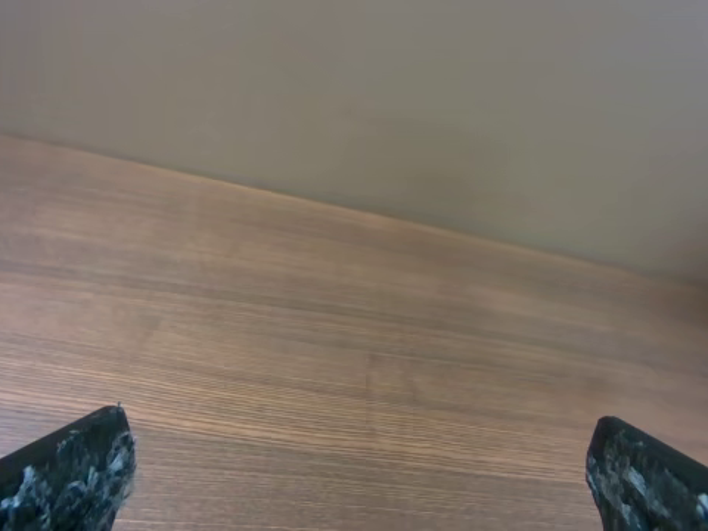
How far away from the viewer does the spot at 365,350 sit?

15.4 inches.

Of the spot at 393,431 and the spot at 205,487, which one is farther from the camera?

The spot at 393,431.

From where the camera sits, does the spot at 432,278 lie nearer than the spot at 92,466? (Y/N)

N.

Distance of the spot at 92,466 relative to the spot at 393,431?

10.4 inches.

